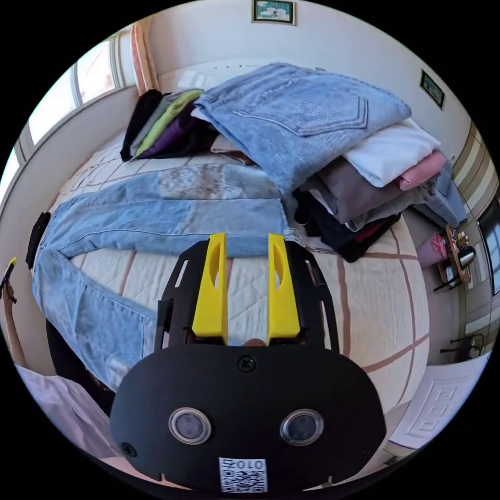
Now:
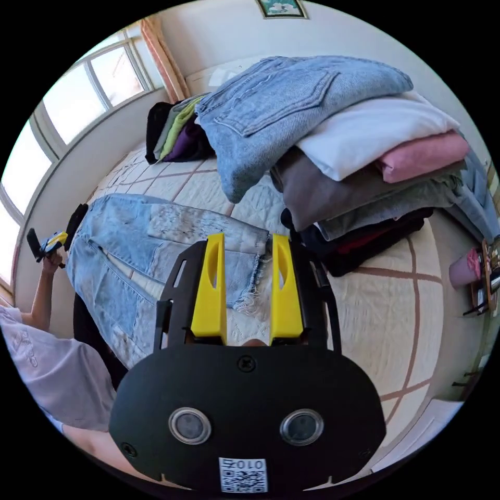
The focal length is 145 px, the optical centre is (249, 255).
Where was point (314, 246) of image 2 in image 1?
[335, 237]
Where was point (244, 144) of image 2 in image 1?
[303, 143]
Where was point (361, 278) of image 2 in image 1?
[367, 262]
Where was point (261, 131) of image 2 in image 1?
[319, 135]
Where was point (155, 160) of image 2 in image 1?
[130, 157]
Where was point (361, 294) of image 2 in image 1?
[369, 273]
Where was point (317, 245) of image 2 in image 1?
[339, 236]
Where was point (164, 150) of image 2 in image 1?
[144, 145]
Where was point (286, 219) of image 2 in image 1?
[300, 216]
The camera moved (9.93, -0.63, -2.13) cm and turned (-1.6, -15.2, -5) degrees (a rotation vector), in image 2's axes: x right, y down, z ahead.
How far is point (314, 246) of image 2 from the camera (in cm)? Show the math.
Match in image 1: (335, 237)
Lens distortion: too large to triangulate
Depth ≈ 17.3 cm
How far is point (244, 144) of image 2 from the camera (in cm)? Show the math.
Match in image 1: (303, 143)
Lens distortion: too large to triangulate
Depth ≈ 11.7 cm
